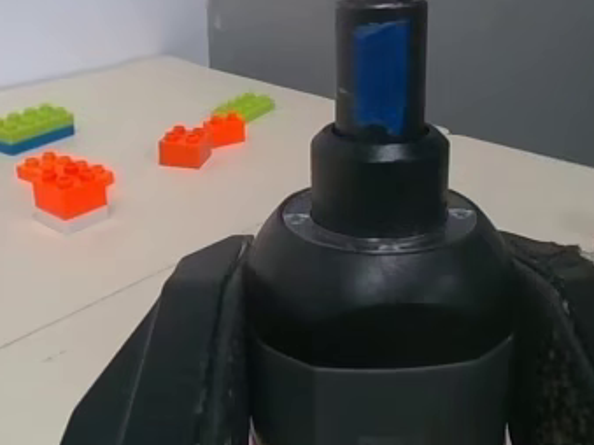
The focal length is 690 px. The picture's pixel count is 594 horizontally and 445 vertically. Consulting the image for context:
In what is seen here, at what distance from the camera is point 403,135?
7.7 cm

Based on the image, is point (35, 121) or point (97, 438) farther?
point (35, 121)

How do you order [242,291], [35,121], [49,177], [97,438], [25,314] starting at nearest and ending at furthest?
[97,438], [242,291], [25,314], [49,177], [35,121]

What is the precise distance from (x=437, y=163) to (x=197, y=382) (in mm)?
36

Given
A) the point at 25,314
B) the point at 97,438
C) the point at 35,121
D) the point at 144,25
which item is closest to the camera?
the point at 97,438

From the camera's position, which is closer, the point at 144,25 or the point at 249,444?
the point at 249,444

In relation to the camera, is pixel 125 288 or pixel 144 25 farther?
pixel 144 25

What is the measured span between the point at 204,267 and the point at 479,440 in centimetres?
3.8

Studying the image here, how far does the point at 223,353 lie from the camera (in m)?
0.07

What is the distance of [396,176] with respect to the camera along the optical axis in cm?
7.6

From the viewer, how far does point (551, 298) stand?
0.243 ft

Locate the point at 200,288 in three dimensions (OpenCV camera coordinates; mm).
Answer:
(-11, 7, 78)

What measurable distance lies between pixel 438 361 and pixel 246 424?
0.080ft

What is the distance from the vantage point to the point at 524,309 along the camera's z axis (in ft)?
0.26

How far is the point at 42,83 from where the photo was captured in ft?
2.34

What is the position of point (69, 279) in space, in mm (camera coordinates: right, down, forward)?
(-119, 30, 365)

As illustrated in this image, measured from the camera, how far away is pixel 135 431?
63 millimetres

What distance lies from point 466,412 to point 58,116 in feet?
1.74

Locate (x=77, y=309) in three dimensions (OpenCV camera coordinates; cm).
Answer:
(-10.6, 4.2, 33.9)

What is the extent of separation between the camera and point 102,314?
33.7cm

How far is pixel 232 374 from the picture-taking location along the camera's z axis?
73 millimetres
